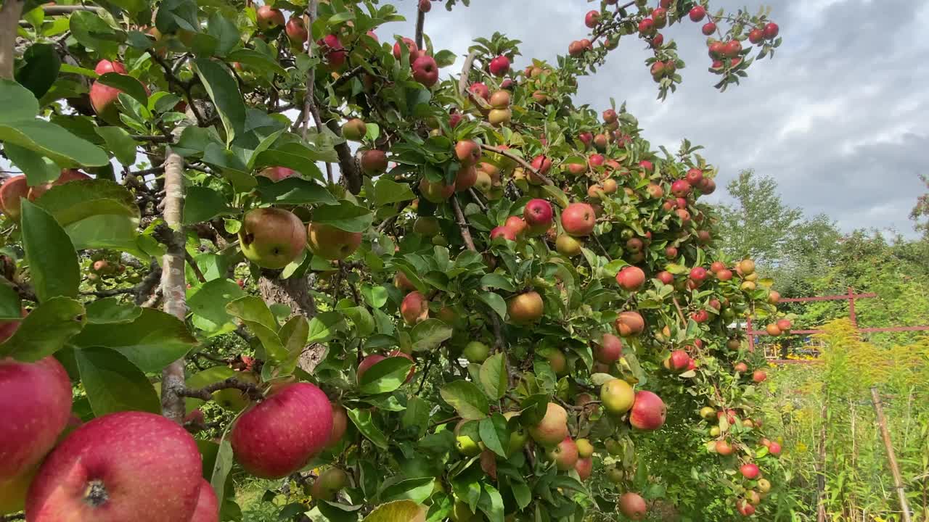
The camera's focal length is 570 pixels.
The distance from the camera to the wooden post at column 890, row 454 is 3.339 m.
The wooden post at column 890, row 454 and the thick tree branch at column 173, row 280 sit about 4.002 m from each other.
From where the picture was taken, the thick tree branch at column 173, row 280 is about 0.778 m away.
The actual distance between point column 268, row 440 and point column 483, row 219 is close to 1.130 m.
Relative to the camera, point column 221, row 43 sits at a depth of 1.034 m.
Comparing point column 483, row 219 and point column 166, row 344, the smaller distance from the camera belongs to point column 166, row 344.
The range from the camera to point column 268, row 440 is 0.800 m.
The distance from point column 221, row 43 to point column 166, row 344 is 0.623 m.
